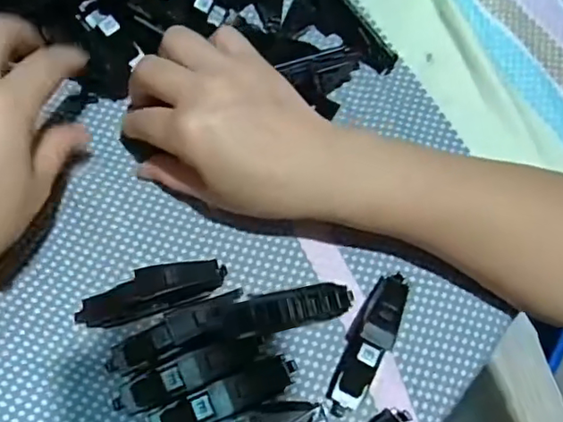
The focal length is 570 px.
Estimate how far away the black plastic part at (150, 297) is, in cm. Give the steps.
Edge pixels: (74, 316), (225, 266)
Physical span ≈ 8.5 cm
Span in pixels = √((225 - 74)² + (316 - 266)²) = 159 px
Depth = focal length × physical span / span in pixels = 570 × 8.5 / 159 = 30.5 cm
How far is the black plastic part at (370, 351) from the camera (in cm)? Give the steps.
Edge pixels: (401, 276), (332, 414)
Physical span ≈ 8.2 cm
Span in pixels = √((401 - 332)² + (414 - 276)²) = 154 px
Depth = focal length × physical span / span in pixels = 570 × 8.2 / 154 = 30.4 cm
